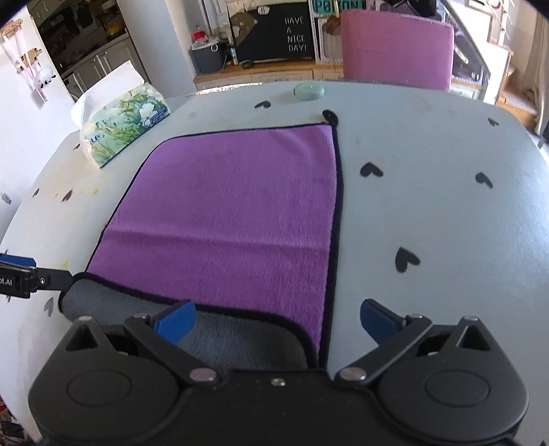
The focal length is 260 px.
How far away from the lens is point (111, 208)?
310mm

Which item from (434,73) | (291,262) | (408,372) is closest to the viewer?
(408,372)

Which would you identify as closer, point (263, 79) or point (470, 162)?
point (470, 162)

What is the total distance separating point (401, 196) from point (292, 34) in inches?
72.59

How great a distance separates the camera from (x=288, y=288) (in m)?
0.210

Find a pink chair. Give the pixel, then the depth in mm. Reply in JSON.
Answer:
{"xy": [398, 48], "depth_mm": 1123}

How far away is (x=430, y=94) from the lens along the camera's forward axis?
1.171 ft

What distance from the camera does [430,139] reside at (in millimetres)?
290

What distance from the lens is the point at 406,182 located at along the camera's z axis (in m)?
0.256

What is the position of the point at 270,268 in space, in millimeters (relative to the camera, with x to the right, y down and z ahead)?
(-9, 27, 223)

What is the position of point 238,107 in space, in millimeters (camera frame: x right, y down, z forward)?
(-70, -221, 391)

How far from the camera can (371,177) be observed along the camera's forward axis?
26.7cm

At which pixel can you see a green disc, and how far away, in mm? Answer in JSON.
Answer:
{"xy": [309, 91], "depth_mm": 367}

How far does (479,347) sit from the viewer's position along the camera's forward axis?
0.061m

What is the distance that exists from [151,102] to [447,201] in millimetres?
493

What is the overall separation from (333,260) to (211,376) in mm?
177

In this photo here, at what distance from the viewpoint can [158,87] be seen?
1824mm

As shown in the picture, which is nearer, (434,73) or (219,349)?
(219,349)

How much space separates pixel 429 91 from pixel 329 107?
0.219m
